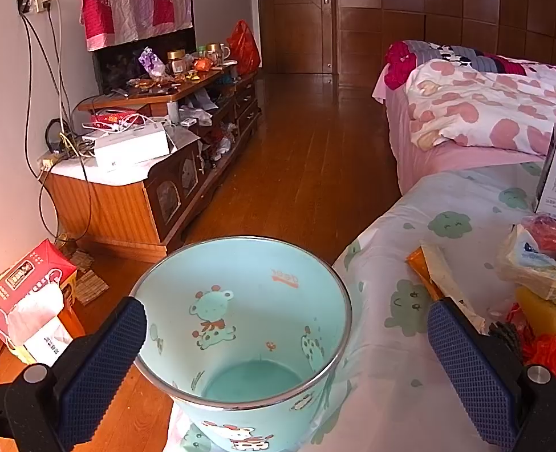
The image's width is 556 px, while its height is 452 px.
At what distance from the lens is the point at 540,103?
3.137 feet

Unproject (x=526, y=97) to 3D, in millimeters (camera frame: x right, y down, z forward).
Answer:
(926, -463, 1005)

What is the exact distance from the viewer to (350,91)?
3.170 meters

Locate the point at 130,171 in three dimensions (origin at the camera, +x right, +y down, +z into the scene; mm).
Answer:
(-463, -165, 1026)

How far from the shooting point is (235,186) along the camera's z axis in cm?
173.8

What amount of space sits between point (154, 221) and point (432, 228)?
97.1cm

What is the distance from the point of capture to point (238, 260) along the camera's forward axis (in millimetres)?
428

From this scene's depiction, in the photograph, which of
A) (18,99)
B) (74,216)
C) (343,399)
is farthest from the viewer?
(74,216)

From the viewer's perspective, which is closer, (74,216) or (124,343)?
(124,343)

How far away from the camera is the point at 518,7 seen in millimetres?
2349

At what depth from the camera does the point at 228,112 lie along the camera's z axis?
5.862 ft

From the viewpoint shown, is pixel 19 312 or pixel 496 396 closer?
pixel 496 396

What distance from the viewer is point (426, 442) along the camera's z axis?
7.71 inches

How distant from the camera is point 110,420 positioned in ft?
2.517

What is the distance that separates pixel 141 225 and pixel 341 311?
100.2 centimetres

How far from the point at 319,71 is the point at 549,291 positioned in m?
3.983

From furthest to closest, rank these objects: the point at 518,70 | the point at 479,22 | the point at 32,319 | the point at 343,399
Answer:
the point at 479,22 → the point at 518,70 → the point at 32,319 → the point at 343,399

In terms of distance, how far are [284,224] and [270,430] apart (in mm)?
1181

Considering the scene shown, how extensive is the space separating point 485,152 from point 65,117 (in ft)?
4.900

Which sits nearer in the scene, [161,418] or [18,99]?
[161,418]

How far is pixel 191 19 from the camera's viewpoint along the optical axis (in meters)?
1.723

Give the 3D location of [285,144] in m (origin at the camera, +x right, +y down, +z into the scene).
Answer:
(0.045, -0.506, 2.143)

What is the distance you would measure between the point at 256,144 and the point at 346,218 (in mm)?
924
